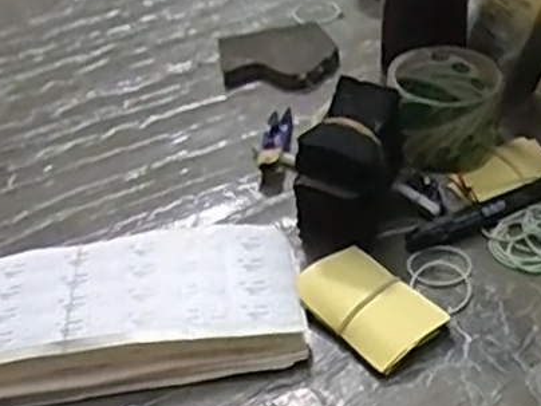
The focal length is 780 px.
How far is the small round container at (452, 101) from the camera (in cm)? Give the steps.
Opposite edges: (445, 45), (445, 173)
Actual span ~ 9.8 cm
Span in pixels = 173 - 45 = 128 px
Depth = focal length * actual span / span in pixels = 780 * 9.8 / 128 = 59.7 cm
